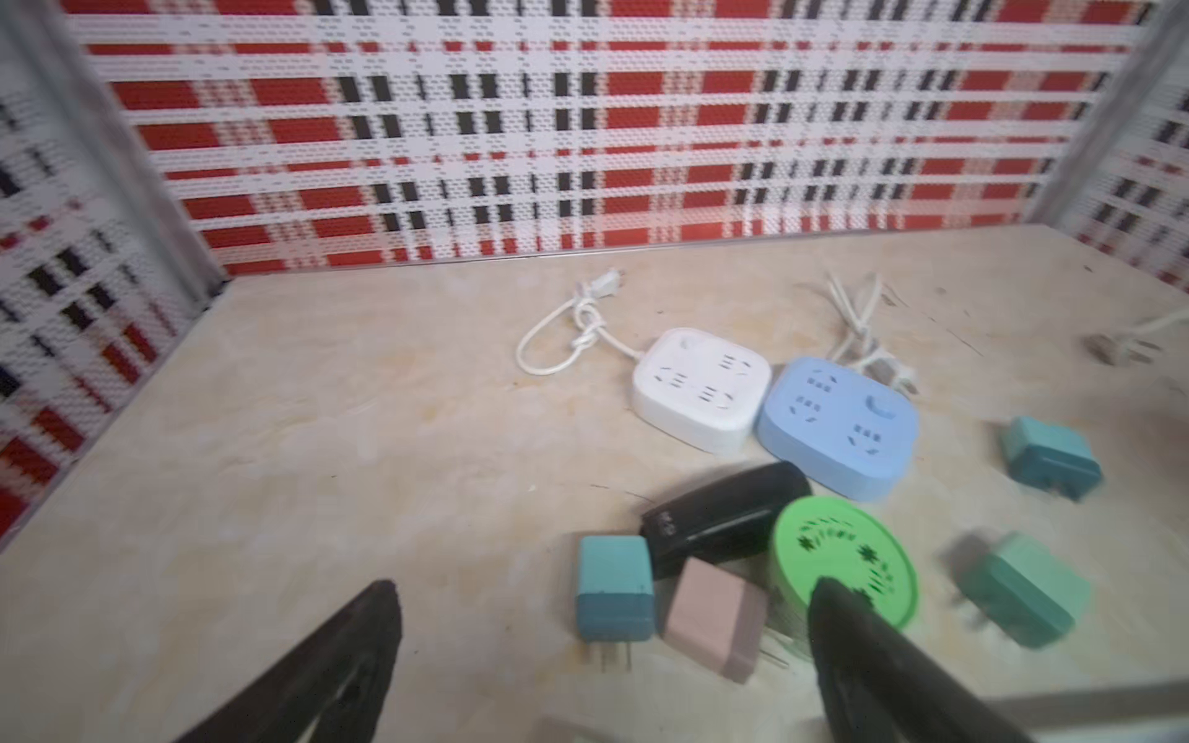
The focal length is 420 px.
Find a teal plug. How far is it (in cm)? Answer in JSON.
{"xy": [615, 578], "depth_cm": 22.5}
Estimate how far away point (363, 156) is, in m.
0.473
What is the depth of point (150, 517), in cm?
27.4
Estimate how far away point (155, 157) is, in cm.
43.0
